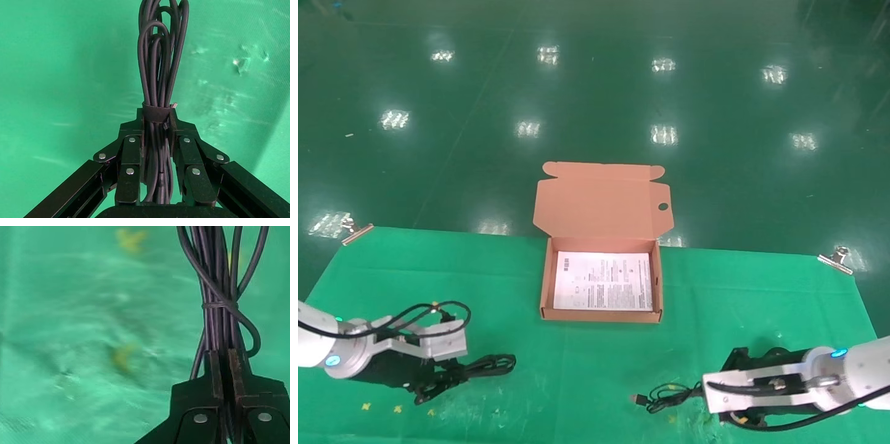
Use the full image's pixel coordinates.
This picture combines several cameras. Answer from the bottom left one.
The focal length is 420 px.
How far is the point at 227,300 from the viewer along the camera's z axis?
0.15 metres

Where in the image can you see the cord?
(216,268)

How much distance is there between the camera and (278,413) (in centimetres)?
11.1

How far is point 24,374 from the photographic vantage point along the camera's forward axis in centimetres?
22.0

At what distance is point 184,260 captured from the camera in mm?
228

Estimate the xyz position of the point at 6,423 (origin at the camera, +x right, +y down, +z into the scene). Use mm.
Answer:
(-70, 45, 221)

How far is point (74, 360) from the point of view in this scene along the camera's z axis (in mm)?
224

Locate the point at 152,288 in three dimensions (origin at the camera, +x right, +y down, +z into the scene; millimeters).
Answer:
(5, -25, 227)

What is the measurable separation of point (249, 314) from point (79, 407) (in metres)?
0.11

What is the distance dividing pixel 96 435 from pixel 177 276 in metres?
0.10

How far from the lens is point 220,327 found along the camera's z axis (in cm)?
15.0

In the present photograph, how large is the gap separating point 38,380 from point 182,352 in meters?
0.08

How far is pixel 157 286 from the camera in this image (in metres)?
0.23

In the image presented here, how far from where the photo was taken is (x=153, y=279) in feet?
0.74

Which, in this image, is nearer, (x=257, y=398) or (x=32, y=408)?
(x=257, y=398)

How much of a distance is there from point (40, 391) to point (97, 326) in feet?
0.14

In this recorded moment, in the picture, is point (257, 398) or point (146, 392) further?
point (146, 392)
